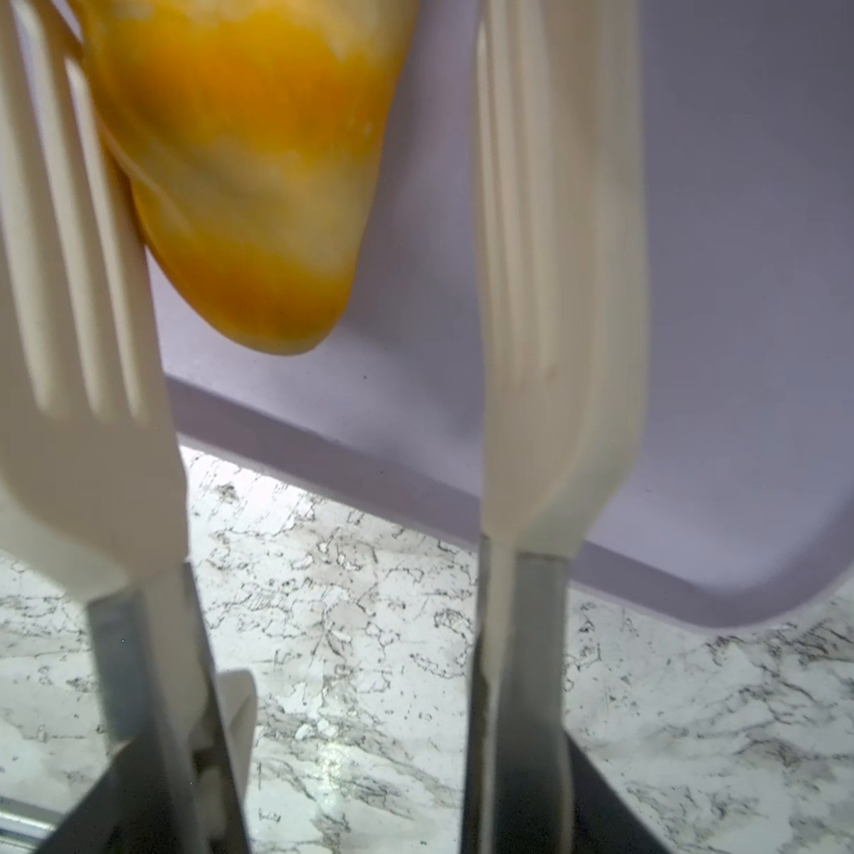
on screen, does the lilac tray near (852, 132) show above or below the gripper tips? above
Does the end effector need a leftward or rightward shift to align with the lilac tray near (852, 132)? right
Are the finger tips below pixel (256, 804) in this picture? no
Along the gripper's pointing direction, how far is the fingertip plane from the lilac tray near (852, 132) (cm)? about 6.1 centimetres
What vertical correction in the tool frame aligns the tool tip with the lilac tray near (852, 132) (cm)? up: 9.3 centimetres
